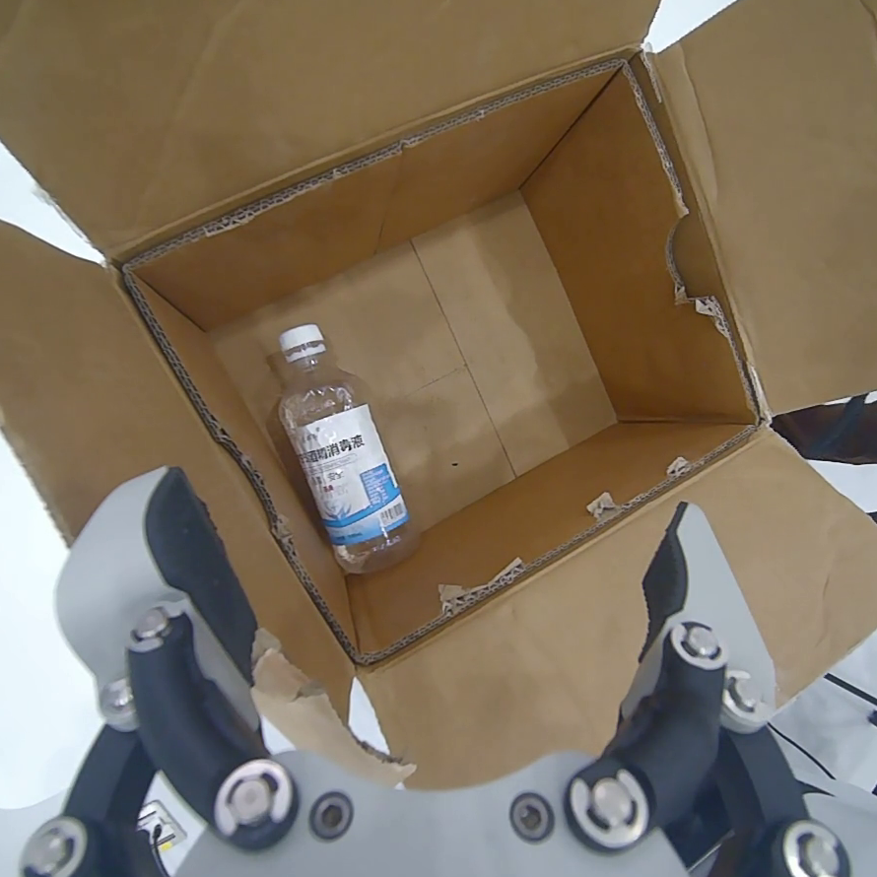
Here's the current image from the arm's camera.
Q1. Teleop here, how wide is the blue-and-white label so I can set the jaws? [inches] Just the number.
A1. 2.3

Q2. Find the distance between the brown cardboard box and the camera. [inches] Just the number.
A2. 14.7

Q3. What size is the blue-and-white label along its longest edge? [inches] Just the number.
A3. 3.6

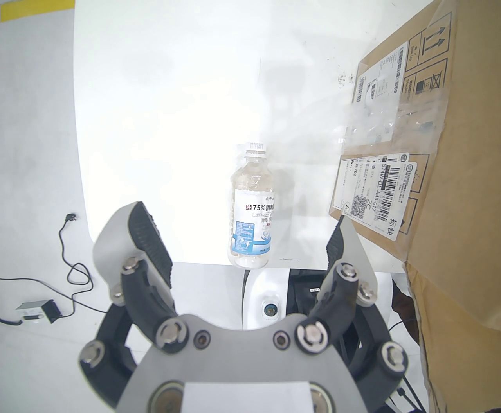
Q4. Find the distance between the blue-and-white label and the camera. [inches] Just the number.
A4. 9.7

